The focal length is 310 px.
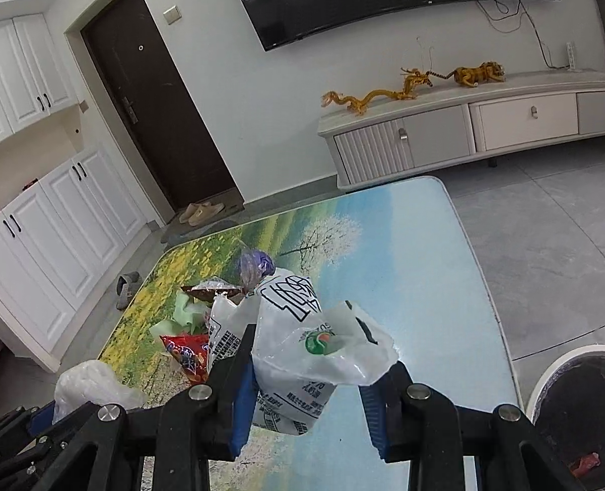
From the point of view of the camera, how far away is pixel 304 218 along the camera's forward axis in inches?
20.48

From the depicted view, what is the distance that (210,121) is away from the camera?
5.028ft

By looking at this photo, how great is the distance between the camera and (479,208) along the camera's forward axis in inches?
42.68

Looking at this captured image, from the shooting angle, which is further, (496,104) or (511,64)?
(511,64)

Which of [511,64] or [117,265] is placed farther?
[117,265]

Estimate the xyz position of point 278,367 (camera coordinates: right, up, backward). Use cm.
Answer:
(-0.8, -3.8, -9.2)

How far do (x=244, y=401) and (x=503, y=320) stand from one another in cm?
83.2

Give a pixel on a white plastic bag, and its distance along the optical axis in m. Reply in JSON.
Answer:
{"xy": [314, 348], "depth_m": 0.092}

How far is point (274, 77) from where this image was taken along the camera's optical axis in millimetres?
1347

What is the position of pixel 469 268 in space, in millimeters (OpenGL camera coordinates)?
(176, -23, -293)

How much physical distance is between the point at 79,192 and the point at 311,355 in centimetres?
240.2

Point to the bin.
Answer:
(596, 414)

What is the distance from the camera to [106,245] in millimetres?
1986

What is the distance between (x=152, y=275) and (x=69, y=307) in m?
1.568

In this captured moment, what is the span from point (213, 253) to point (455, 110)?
1.086m

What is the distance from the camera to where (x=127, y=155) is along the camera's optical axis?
7.099ft

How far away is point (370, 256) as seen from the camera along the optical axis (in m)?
0.377

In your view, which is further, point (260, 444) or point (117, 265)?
point (117, 265)

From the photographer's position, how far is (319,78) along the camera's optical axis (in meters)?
1.325
